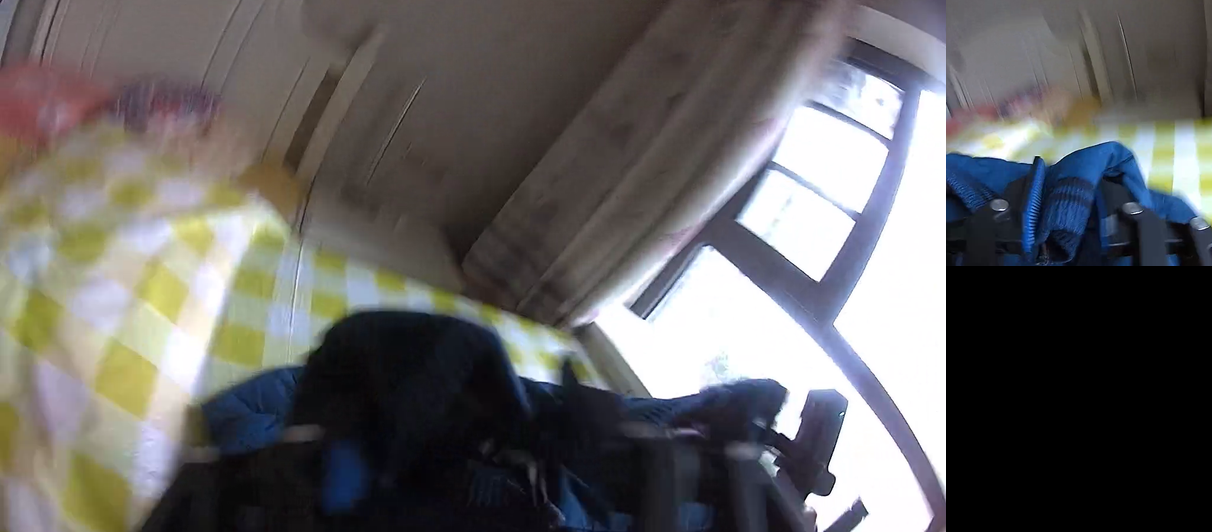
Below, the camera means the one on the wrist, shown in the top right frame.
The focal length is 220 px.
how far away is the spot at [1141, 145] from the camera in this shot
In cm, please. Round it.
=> I'd say 56 centimeters.
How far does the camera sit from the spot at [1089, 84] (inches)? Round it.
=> Approximately 55 inches.
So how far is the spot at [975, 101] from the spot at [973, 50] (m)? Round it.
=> The distance is about 0.51 meters.
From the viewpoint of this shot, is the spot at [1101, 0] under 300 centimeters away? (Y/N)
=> Y
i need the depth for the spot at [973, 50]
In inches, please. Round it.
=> 64 inches, roughly.
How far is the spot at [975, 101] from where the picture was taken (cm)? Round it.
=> It's roughly 193 centimeters from the lens.
